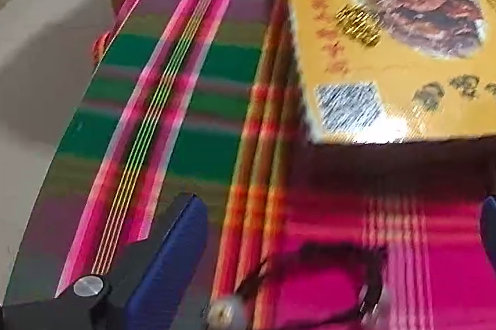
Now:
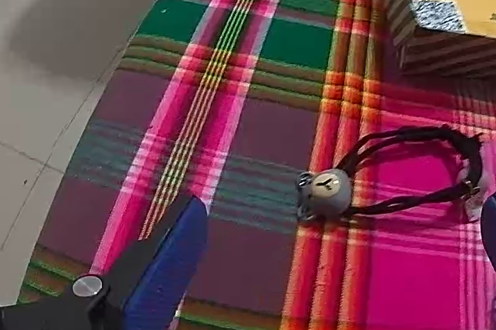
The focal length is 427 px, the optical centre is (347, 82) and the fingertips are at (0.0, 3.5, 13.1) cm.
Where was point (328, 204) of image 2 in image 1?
out of view
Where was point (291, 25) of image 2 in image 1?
[198, 134]
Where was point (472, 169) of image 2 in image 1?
[370, 289]
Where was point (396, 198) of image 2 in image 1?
[290, 325]
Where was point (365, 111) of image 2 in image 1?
[268, 227]
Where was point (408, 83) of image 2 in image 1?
[315, 188]
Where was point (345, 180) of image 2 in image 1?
[240, 309]
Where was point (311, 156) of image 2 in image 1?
[213, 279]
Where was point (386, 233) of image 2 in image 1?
out of view
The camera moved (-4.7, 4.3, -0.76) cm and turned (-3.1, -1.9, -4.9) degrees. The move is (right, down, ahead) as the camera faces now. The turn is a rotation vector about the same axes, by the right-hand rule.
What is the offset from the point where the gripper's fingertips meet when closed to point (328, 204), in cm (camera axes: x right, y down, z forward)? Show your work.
In image 1: out of view, so can't triangulate
Depth by eye ≈ 16.4 cm
Right of the camera = (x - centre x) × depth / focal length = (328 - 347) × 16.4 / 427 = -0.7 cm
Down from the camera = (y - centre y) × depth / focal length = (204 - 82) × 16.4 / 427 = 4.7 cm
Offset = (right, down, depth) - fingertips = (-0.7, 4.7, 16.4) - (0.0, 3.5, 13.1) = (-0.7, 1.2, 3.3) cm
Between the fingers? no
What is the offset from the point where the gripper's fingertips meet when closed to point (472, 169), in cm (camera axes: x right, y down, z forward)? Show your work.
In image 1: (370, 289)
Lens distortion: large, but it has little effect on this depth
Without the rotation = (370, 289) rotated by (3.1, 1.9, 4.9) degrees = (367, 263)
Shift in x = 367 - 472 = -105 px
Pixels from centre = 367 - 347 = 20 px
Depth = (focal length × move right - pixels from centre × move ahead) / shift = (427 × (-4.7) - 20 × (-0.76)) / (-105) = (-2006.9 - (-15.2)) / (-105) = -1991.7 / (-105) = 19.0 cm
Right of the camera ≈ 5.8 cm
Down from the camera ≈ 4.1 cm
Offset = (right, down, depth) - fingertips = (5.8, 4.1, 19.0) - (0.0, 3.5, 13.1) = (5.8, 0.6, 5.9) cm
Between the fingers? no
